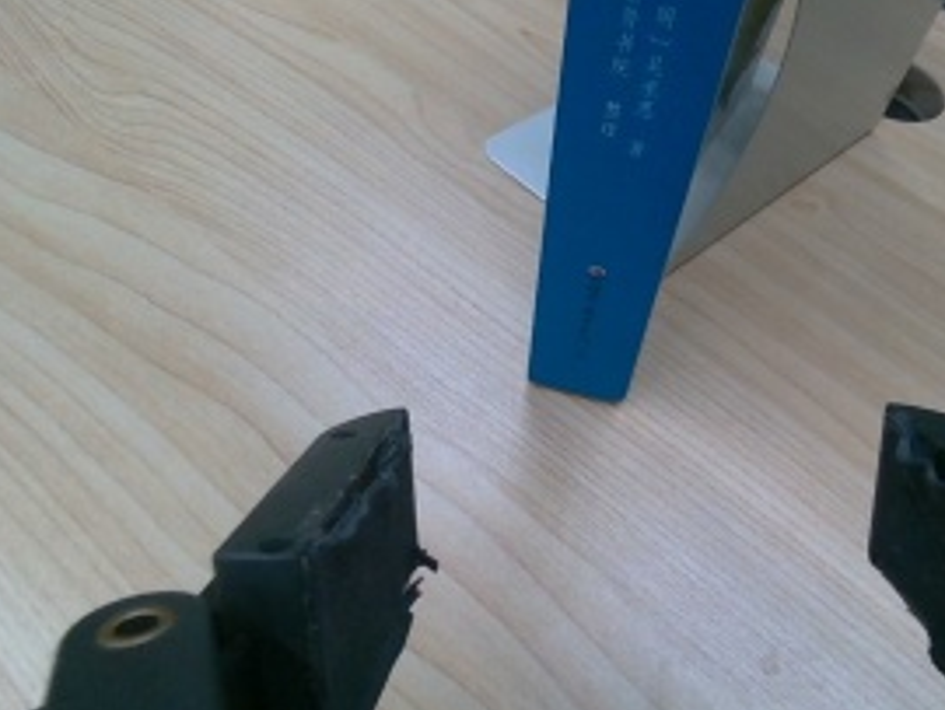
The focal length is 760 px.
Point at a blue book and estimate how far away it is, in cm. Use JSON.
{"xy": [649, 33], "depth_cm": 12.7}
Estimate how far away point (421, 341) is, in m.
0.216
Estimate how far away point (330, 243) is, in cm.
23.1
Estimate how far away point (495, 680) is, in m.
0.169
